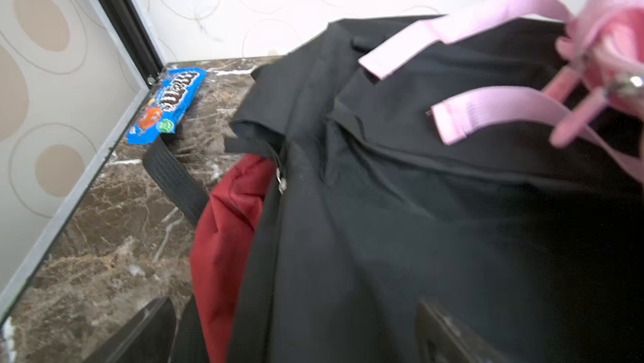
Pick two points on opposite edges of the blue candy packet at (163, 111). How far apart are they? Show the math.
True size ≈ 12.3 cm
Edges: (142, 144), (194, 67)
Size in the image = sqrt((194 - 142)^2 + (144 - 67)^2) = 93 px
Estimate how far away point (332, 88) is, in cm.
18.9
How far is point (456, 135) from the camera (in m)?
0.163
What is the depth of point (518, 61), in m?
0.195
